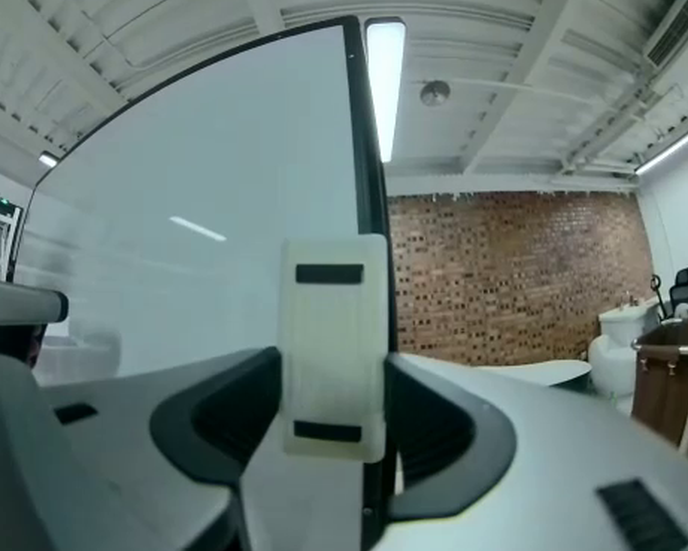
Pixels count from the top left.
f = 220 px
Input: Depth to the surface at (509,251), please.
Output: Approximately 224.3 centimeters
Input: Going by depth from the camera, is the surface at (241,41) the nearer one relative to the surface at (221,139)?
Output: No
Input: Is it more than 9.4 centimeters from the camera to the surface at (327,169)?
Output: Yes
Input: Give the 3D distance separating the surface at (199,323) and the surface at (221,139).
Output: Approximately 15.0 centimeters
Input: Depth reading at the surface at (199,323)?
Output: Approximately 14.6 centimeters
Input: Tell me how far into the scene the surface at (263,188) sits, measured from the camera.
Output: Approximately 14.1 centimeters
Input: From the camera, how far is the surface at (133,124)?
Output: Approximately 19.1 centimeters
